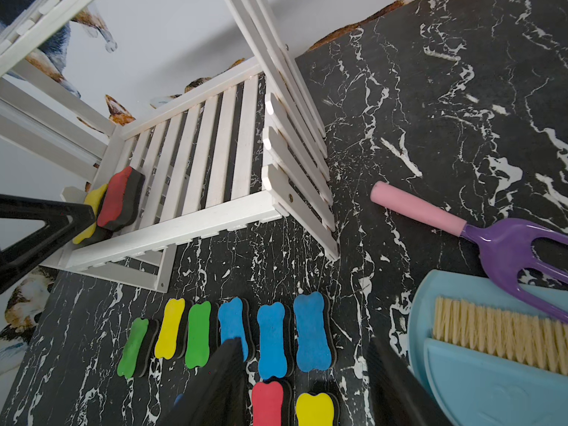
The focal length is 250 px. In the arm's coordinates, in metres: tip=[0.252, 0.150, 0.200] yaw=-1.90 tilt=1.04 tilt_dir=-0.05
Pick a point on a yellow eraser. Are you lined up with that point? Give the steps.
Yellow eraser: at (314, 407)
Going straight down, the gripper lands at: (392, 358)
Gap right in the image ≈ -0.078 m
Gap up in the image ≈ -0.040 m
Image right, in the arm's axes = (cos(yaw), sin(yaw)) = (cos(-1.90), sin(-1.90)) = (-0.323, -0.946)
Image up, in the arm's axes = (-sin(yaw), cos(yaw)) = (0.946, -0.323)
Move = gap right × image right + gap up × image up = -0.078 × (-0.323, -0.946) + (-0.040) × (0.946, -0.323) = (-0.013, 0.087) m
Goal = tip + move = (0.252, 0.150) + (-0.013, 0.087) = (0.239, 0.237) m
Length of the move = √((-0.013)² + 0.087²) = 0.088 m
Lined up (within 0.02 m)? 0.088 ≥ 0.02, so no
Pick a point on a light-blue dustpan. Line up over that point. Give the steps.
Light-blue dustpan: at (489, 392)
Going straight down, the gripper lands at: (392, 358)
Gap right in the image ≈ 0.073 m
Gap up in the image ≈ -0.022 m
Image right, in the arm's axes = (cos(yaw), sin(yaw)) = (cos(-1.90), sin(-1.90)) = (-0.323, -0.946)
Image up, in the arm's axes = (-sin(yaw), cos(yaw)) = (0.946, -0.323)
Move = gap right × image right + gap up × image up = 0.073 × (-0.323, -0.946) + (-0.022) × (0.946, -0.323) = (-0.044, -0.062) m
Goal = tip + move = (0.252, 0.150) + (-0.044, -0.062) = (0.208, 0.088) m
Length of the move = √((-0.044)² + (-0.062)²) = 0.076 m
Lined up before moving (within 0.02 m)? 0.076 ≥ 0.02, so no
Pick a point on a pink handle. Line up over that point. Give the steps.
Pink handle: at (387, 195)
Going straight down, the gripper lands at: (392, 358)
Gap right in the image ≈ 0.022 m
Gap up in the image ≈ 0.153 m
Image right, in the arm's axes = (cos(yaw), sin(yaw)) = (cos(-1.90), sin(-1.90)) = (-0.323, -0.946)
Image up, in the arm's axes = (-sin(yaw), cos(yaw)) = (0.946, -0.323)
Move = gap right × image right + gap up × image up = 0.022 × (-0.323, -0.946) + 0.153 × (0.946, -0.323) = (0.138, -0.070) m
Goal = tip + move = (0.252, 0.150) + (0.138, -0.070) = (0.390, 0.080) m
Length of the move = √(0.138² + (-0.070)²) = 0.155 m
Lined up before moving (within 0.02 m)? 0.155 ≥ 0.02, so no
